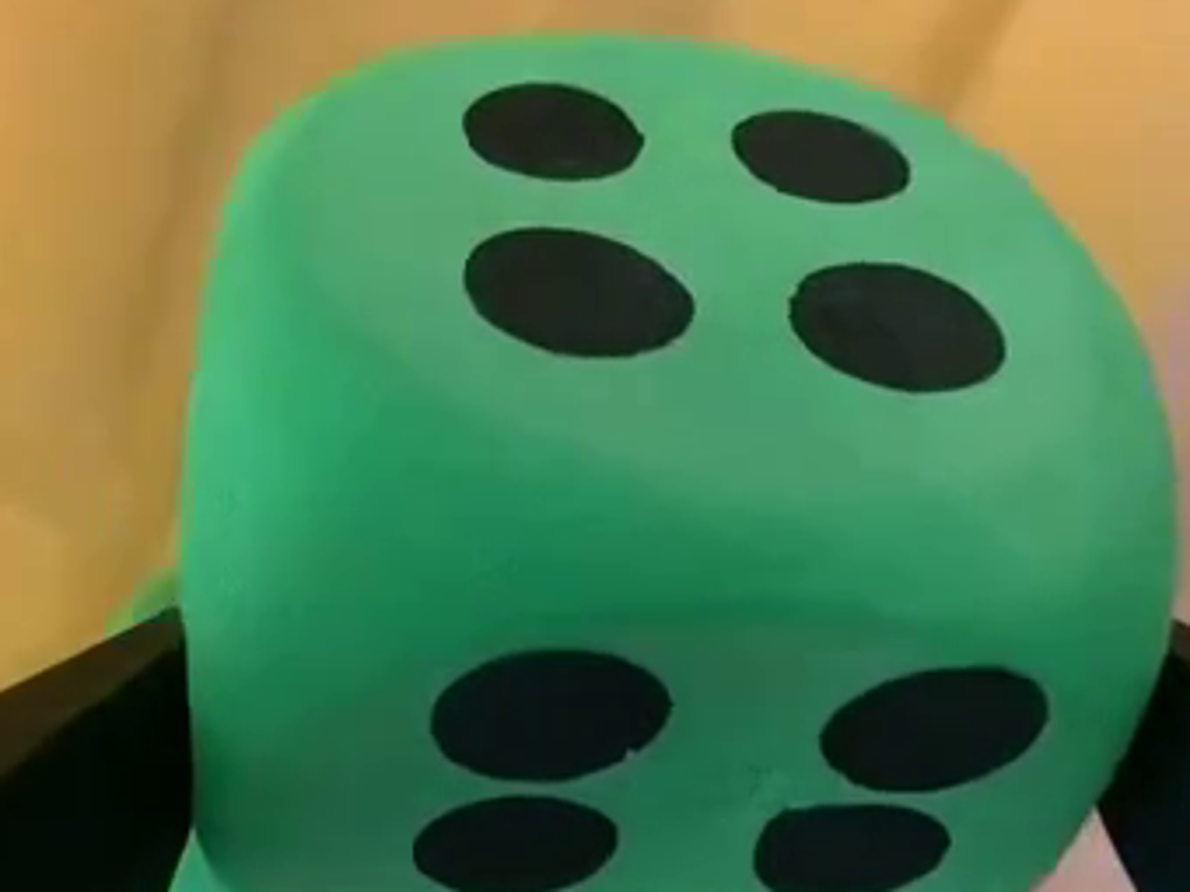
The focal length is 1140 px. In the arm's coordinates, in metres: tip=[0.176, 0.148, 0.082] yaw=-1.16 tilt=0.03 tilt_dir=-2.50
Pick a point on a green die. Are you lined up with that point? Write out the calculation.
Green die: pixel (670, 512)
Going straight down, the gripper lands at: (639, 648)
Error right in the picture: about -0.001 m
Error up in the picture: about 0.027 m
Picture right, in the arm's axes = (cos(yaw), sin(yaw)) = (cos(-1.16), sin(-1.16)) = (0.399, -0.917)
Picture up, in the arm's axes = (-sin(yaw), cos(yaw)) = (0.917, 0.399)
Move = error right * picture right + error up * picture up = -0.001 * (0.399, -0.917) + 0.027 * (0.917, 0.399) = (0.024, 0.012) m
Goal = tip + move = (0.176, 0.148) + (0.024, 0.012) = (0.200, 0.160) m
Length of the move = sqrt(0.024^2 + 0.012^2) = 0.027 m
Lined up (within 0.02 m)? 0.027 >= 0.02, so no
